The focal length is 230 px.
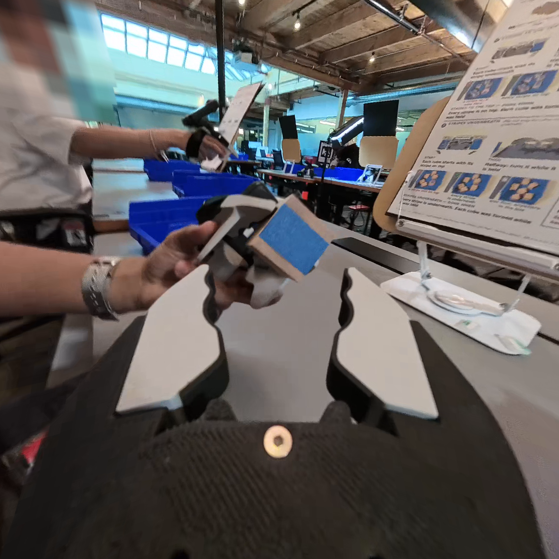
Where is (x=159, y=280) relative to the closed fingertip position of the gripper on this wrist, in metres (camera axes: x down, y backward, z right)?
(0.008, -0.092, -0.121)

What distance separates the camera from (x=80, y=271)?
24.4 centimetres

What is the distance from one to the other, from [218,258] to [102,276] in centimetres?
12.4

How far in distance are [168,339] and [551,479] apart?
12.95 inches

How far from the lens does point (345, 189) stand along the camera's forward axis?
85.74 inches

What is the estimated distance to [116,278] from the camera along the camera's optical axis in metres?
0.24

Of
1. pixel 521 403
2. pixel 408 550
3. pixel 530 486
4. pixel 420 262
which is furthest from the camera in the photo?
pixel 420 262

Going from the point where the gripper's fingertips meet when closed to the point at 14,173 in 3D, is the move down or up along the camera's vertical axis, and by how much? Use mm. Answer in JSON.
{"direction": "up", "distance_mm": 325}

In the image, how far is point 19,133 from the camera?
2.210 feet

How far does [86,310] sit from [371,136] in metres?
2.27

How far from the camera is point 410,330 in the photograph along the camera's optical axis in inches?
3.38

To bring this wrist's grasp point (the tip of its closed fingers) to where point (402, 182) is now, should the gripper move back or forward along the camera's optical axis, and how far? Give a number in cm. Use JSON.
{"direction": "forward", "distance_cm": 26.6}

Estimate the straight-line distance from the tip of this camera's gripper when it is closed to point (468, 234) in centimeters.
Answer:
33.2

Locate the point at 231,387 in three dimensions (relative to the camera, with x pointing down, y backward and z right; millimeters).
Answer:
(117, -254, -52)

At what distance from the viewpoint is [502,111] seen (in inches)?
13.06

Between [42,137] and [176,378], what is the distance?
3.299 feet

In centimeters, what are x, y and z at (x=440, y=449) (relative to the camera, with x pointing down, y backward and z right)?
(3.9, -5.4, 3.7)

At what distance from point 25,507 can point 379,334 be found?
95 millimetres

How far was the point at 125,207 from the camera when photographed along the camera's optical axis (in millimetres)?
777

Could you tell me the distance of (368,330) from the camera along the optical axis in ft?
0.28

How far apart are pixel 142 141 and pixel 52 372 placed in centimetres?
66.7

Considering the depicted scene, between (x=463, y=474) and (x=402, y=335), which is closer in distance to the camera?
(x=463, y=474)

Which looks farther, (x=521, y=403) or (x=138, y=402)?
(x=521, y=403)

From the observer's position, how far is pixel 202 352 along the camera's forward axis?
75 mm

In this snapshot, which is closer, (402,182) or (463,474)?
(463,474)

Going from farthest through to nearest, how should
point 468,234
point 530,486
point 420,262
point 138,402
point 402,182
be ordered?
1. point 420,262
2. point 402,182
3. point 468,234
4. point 530,486
5. point 138,402

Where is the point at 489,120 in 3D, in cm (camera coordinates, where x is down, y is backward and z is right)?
(-23.0, -34.0, 30.4)
